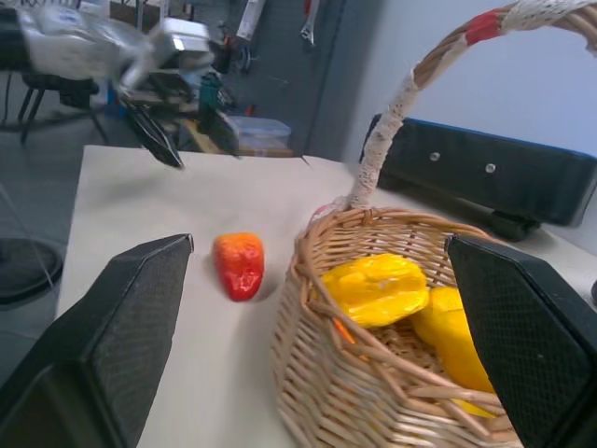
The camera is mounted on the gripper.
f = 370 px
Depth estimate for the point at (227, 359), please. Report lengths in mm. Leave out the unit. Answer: 272
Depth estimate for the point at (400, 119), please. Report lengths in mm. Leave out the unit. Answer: 260
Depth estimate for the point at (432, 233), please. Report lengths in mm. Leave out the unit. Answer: 323
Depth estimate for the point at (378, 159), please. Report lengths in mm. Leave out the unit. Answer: 279
